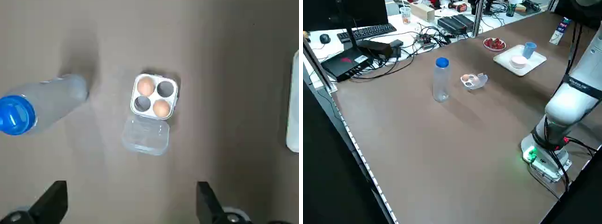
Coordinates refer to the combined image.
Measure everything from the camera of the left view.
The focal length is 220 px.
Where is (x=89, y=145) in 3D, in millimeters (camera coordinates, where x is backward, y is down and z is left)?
(-601, 91, 164)

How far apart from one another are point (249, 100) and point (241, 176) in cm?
20.9

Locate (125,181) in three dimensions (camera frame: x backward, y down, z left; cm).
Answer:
(-62.2, 19.7, 6.8)

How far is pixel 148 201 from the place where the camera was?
63.3 cm

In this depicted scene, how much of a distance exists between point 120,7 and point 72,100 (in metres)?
0.242

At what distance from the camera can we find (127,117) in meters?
0.577

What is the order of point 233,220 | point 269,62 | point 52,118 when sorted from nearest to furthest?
point 233,220 < point 52,118 < point 269,62

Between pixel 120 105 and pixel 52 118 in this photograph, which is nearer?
pixel 52 118

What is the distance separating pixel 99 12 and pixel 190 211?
585mm

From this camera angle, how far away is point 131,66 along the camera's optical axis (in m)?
0.545

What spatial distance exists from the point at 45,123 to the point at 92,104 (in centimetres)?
20.3

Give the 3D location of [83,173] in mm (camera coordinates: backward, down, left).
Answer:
(-622, 174, 188)

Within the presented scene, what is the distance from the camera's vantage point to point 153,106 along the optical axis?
1.715ft

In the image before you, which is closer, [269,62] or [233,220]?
[233,220]

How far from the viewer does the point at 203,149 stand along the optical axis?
0.587m

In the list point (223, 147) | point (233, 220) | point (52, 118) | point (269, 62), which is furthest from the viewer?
point (223, 147)

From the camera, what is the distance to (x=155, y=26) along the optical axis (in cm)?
51.9

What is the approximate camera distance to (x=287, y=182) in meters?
0.599

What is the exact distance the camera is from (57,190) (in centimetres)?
12.4

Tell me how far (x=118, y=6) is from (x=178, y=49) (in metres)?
0.171

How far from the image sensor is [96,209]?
0.648 meters

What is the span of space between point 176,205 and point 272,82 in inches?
16.36

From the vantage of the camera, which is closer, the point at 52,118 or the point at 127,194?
the point at 52,118
